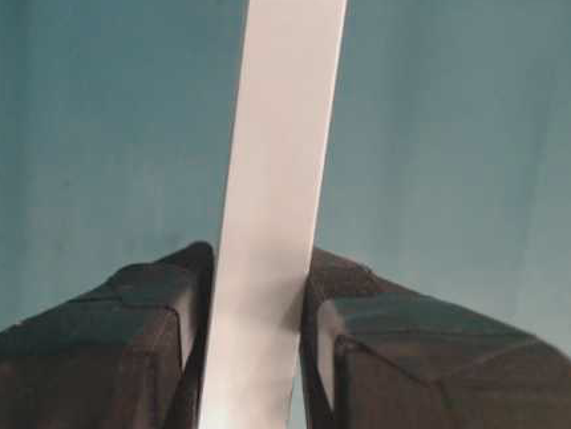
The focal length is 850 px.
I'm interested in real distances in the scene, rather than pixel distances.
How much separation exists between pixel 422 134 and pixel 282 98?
1.239 feet

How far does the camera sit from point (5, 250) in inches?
19.63

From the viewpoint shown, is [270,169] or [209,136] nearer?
[270,169]

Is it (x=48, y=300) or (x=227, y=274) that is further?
(x=48, y=300)

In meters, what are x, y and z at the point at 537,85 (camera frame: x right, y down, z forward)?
(0.145, -0.075, 0.493)

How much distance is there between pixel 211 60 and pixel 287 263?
0.369 meters

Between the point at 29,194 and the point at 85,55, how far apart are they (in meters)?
0.089

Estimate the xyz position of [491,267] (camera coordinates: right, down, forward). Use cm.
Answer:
(12.3, 3.2, 51.0)

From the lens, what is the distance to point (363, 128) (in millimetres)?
495

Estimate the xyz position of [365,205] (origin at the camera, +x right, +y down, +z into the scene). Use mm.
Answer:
(47, -6, 502)

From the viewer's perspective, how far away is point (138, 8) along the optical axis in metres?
0.480

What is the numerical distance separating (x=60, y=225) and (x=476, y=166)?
248mm

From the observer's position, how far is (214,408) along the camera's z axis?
0.463 feet

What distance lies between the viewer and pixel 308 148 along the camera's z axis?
131 millimetres

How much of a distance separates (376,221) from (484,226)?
0.064 meters

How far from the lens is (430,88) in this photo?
49.2 cm

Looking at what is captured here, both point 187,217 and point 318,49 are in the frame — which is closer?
point 318,49

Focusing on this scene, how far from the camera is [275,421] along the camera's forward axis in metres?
0.142

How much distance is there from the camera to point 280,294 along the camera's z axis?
0.447 feet

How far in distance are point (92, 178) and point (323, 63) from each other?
38.7cm

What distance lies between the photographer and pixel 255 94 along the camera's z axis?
0.128m
